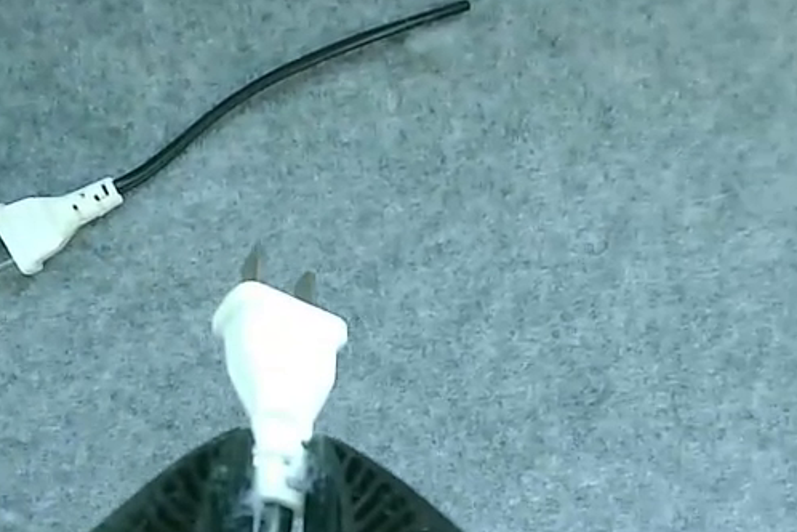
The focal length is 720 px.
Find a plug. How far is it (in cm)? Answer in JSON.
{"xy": [36, 228], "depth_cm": 22.2}
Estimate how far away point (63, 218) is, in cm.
22.4
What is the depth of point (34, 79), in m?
0.226
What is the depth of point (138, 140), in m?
0.232
